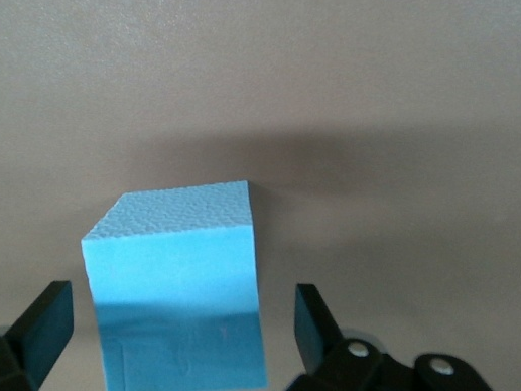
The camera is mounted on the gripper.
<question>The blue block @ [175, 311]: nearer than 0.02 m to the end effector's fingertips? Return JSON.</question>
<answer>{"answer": false}</answer>
